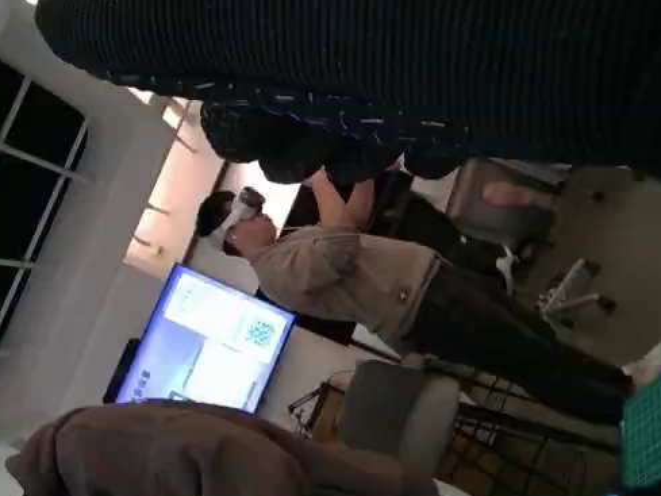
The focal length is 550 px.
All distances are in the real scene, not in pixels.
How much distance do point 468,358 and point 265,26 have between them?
1.466 m

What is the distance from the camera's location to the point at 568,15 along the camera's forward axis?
6.0 cm

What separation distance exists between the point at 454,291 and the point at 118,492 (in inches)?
39.10

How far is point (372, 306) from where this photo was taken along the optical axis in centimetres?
140.3

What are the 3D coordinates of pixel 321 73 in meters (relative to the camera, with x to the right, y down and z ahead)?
(-0.001, -0.023, 0.073)

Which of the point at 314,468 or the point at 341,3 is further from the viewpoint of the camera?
the point at 314,468

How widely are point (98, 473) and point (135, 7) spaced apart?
0.649 m

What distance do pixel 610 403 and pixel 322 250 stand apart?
0.850 meters

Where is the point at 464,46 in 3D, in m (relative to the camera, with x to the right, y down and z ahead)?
(0.016, -0.024, 0.064)

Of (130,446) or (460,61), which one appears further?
(130,446)

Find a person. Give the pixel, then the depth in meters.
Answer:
(331, 268), 1.359 meters

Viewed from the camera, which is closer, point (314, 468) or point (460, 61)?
point (460, 61)

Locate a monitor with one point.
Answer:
(211, 343)

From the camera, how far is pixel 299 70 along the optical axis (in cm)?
7.3

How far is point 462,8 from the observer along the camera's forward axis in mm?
63

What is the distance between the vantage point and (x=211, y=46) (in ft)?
0.250

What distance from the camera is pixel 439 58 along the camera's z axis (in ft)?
0.216

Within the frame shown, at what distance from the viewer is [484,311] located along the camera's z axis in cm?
141.4

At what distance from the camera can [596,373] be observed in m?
1.482
